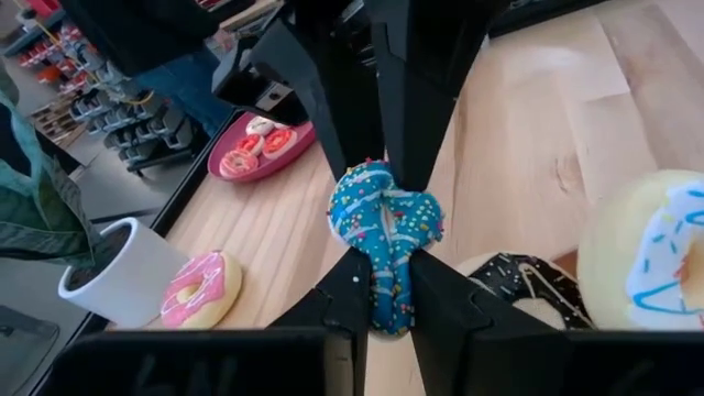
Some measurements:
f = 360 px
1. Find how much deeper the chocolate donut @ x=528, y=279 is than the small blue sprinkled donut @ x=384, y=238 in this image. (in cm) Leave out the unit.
6.7
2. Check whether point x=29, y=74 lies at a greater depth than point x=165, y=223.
yes
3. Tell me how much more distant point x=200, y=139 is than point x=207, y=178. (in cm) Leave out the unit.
267.7
